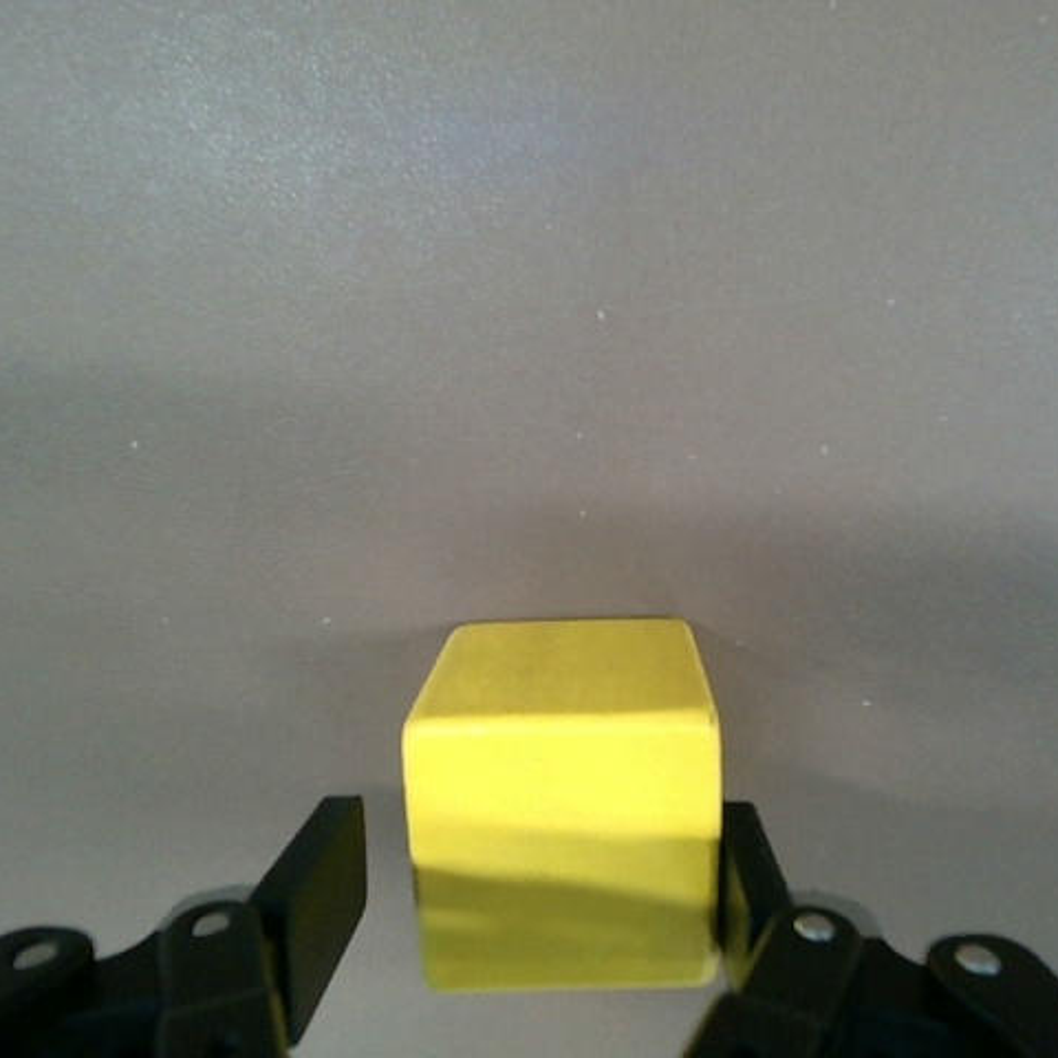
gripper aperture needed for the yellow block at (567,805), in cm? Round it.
Somewhere near 5cm.

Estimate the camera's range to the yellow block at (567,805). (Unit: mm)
Looks like 132mm.

